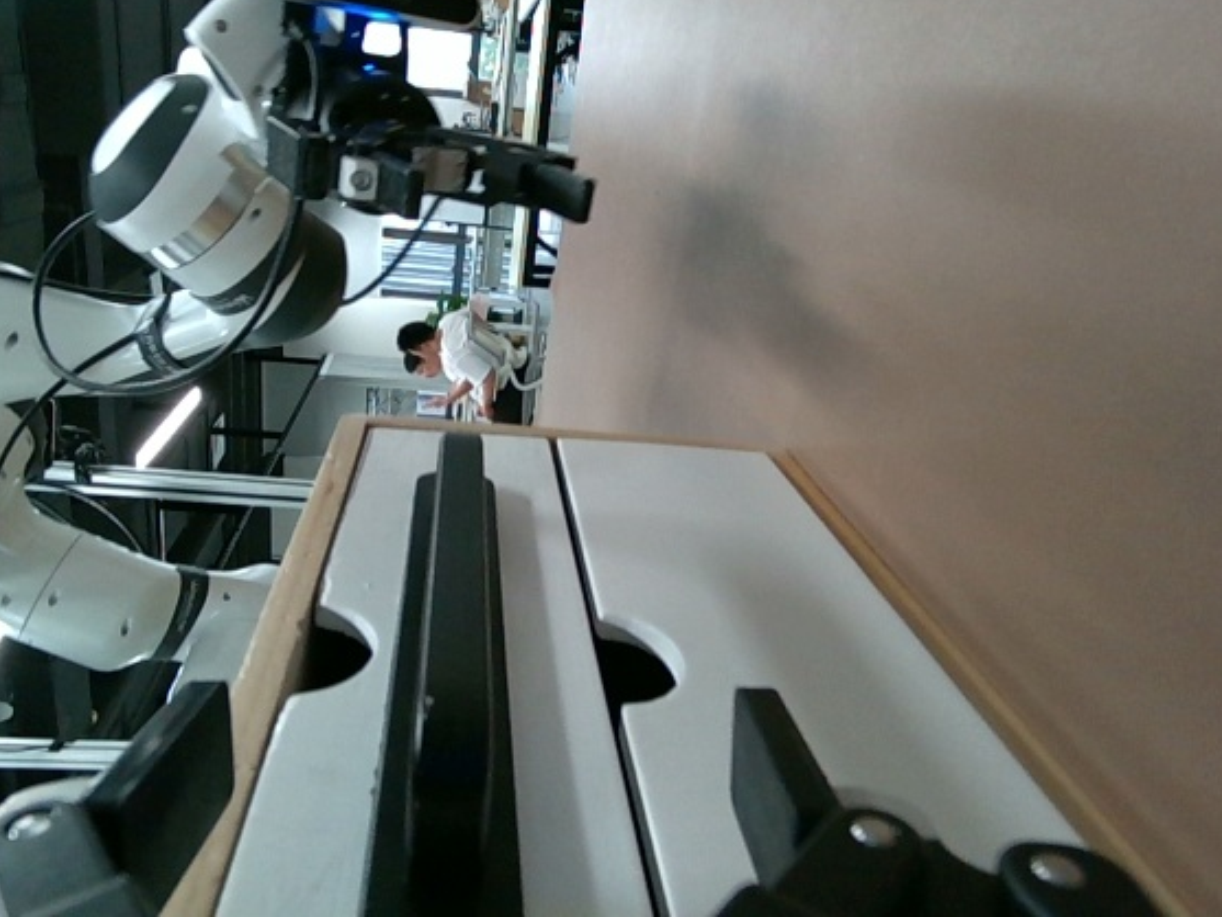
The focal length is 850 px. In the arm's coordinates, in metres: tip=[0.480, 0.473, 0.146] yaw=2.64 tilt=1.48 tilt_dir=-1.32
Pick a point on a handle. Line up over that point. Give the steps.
Handle: pixel (459, 698)
Going straight down, the gripper lands at: (1176, 722)
Offset right in the image ≈ 0.008 m, ignoring height (the point only appears left of the landing spot because of the viewpoint)
Offset up in the image ≈ -0.001 m
Image right, in the arm's axes = (cos(yaw), sin(yaw)) = (cos(2.64), sin(2.64)) = (-0.877, 0.481)
Image up, in the arm's axes = (-sin(yaw), cos(yaw)) = (-0.481, -0.877)
Move = offset right × image right + offset up × image up = 0.008 × (-0.877, 0.481) + (-0.001) × (-0.481, -0.877) = (-0.007, 0.005) m
Target = tip + move = (0.480, 0.473) + (-0.007, 0.005) = (0.473, 0.478) m
Length of the move = √((-0.007)² + 0.005²) = 0.009 m
Lined up already (within 0.02 m)? 0.009 < 0.02, so yes
